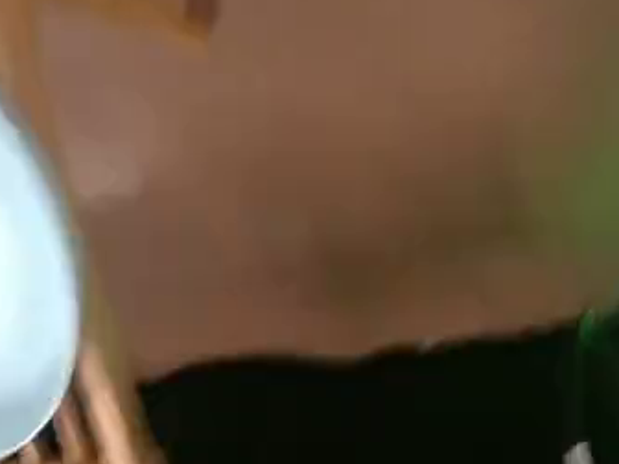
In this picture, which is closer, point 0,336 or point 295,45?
point 0,336

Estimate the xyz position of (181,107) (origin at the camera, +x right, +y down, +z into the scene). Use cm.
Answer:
(-8.4, -8.1, 46.7)

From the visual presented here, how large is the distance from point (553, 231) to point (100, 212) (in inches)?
13.98

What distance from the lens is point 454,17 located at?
422 millimetres

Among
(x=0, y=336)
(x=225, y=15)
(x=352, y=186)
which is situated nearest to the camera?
(x=0, y=336)

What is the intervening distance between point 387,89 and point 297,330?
323 mm

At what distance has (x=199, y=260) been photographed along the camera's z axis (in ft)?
2.005

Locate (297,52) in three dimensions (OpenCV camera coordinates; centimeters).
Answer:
(-0.9, -10.5, 43.6)

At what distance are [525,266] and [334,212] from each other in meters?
0.181

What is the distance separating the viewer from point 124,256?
0.603 meters

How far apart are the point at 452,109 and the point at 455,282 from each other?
0.211m

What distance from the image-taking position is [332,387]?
0.779 m

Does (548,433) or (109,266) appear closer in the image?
(109,266)

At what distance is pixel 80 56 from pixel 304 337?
0.392m

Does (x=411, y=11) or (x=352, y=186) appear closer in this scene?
(x=411, y=11)

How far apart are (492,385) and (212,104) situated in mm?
432

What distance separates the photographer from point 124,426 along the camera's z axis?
266mm

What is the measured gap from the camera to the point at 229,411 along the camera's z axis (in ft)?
2.607

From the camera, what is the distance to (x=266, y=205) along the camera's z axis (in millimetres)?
551

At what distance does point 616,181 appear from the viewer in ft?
1.767

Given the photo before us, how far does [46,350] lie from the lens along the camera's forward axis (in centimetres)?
24.9

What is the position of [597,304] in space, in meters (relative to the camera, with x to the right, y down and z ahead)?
(0.258, 0.068, 0.681)

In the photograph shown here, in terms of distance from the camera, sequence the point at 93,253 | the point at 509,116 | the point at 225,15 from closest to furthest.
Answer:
1. the point at 225,15
2. the point at 509,116
3. the point at 93,253
